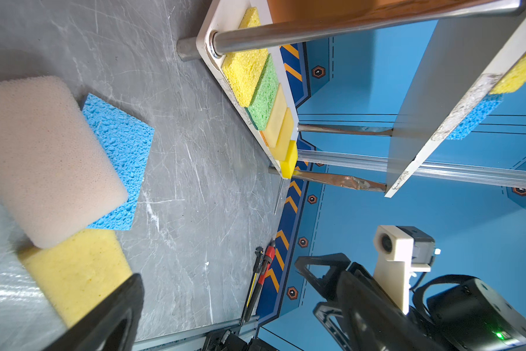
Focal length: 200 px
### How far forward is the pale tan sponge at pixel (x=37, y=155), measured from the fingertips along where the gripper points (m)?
0.076 meters

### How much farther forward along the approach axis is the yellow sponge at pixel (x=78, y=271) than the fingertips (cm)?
7.5 centimeters

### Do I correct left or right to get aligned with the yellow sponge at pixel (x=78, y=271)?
Left

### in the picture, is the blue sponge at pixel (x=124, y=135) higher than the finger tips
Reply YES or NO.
YES

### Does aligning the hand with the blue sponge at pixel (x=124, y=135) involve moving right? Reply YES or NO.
NO

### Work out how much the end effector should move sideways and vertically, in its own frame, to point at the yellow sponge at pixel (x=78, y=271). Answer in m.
0.162 meters to the left, 0.084 meters down

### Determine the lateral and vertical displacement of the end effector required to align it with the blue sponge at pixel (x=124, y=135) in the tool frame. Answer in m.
0.128 meters to the left, 0.023 meters up

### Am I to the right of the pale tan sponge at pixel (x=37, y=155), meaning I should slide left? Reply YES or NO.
YES

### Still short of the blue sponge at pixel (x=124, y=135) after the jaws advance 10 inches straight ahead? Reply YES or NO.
NO

